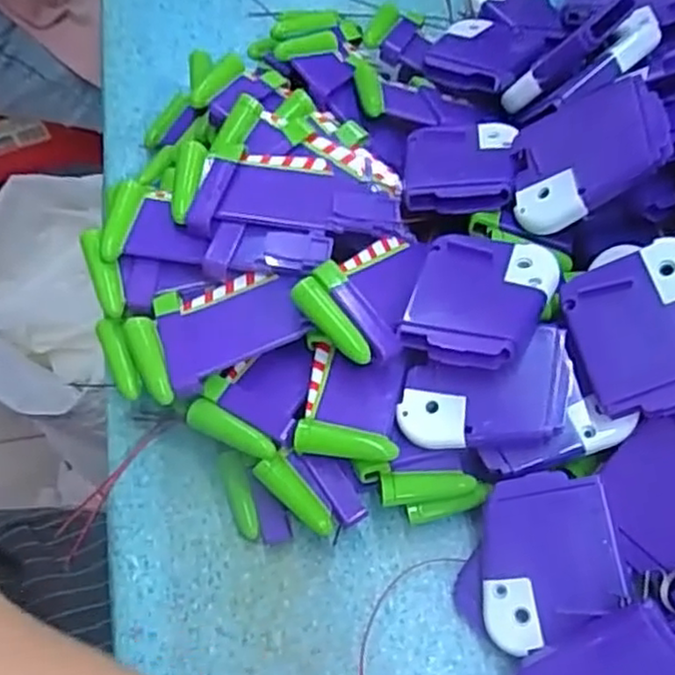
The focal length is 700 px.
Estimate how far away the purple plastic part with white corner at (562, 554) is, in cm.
25.4
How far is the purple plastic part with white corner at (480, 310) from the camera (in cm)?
26.6
